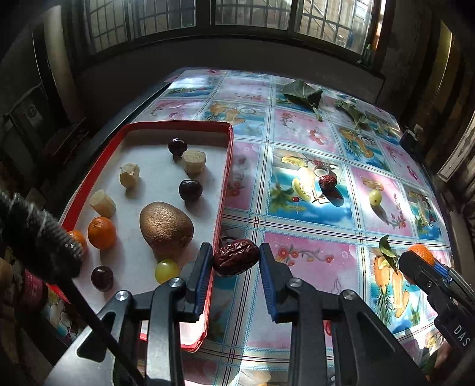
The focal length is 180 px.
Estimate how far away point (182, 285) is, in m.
0.077
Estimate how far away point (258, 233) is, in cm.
20.0
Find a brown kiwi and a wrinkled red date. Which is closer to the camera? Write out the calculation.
Brown kiwi: at (167, 229), depth ≈ 15.1 cm
Wrinkled red date: at (238, 256), depth ≈ 10.8 cm
Depths: 10.8 < 15.1
Closer to the camera: wrinkled red date
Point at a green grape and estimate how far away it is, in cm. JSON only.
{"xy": [167, 270], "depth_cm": 14.8}
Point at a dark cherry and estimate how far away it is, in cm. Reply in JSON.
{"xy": [101, 276], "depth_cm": 13.4}
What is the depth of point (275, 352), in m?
0.125
